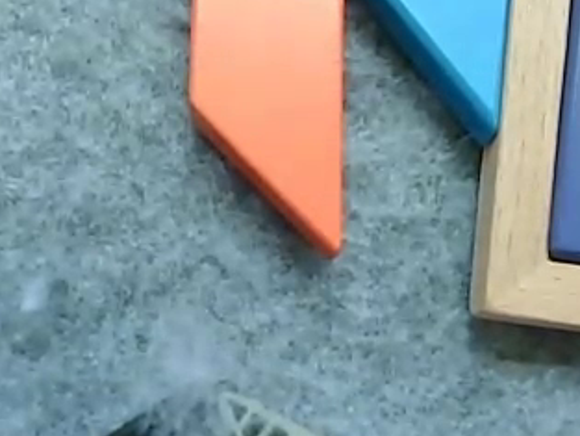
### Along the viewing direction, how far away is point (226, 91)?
around 13.6 cm

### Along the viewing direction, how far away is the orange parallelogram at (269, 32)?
around 13.9 cm

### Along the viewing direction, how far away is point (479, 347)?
around 13.9 cm

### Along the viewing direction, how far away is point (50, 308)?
around 13.6 cm

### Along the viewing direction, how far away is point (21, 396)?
around 13.2 cm

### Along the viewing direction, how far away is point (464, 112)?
around 14.2 cm

